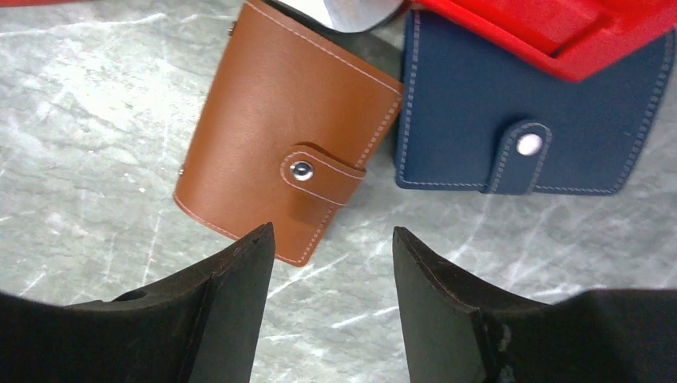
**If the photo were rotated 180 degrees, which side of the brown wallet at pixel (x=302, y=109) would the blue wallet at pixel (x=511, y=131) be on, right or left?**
left

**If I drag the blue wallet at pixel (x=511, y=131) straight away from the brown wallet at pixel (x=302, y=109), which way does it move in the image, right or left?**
right

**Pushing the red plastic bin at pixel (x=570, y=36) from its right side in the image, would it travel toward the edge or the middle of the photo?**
the middle

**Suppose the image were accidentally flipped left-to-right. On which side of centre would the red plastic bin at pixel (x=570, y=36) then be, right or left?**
left

